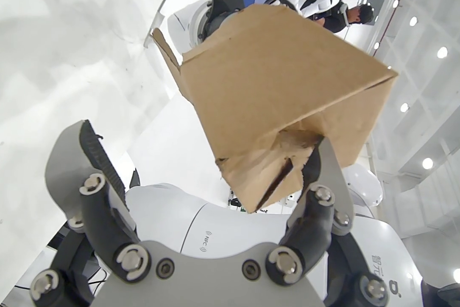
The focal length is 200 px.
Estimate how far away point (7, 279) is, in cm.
23.4
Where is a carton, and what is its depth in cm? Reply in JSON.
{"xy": [282, 90], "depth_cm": 9.3}
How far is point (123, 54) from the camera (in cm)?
34.7
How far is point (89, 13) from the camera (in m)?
0.27
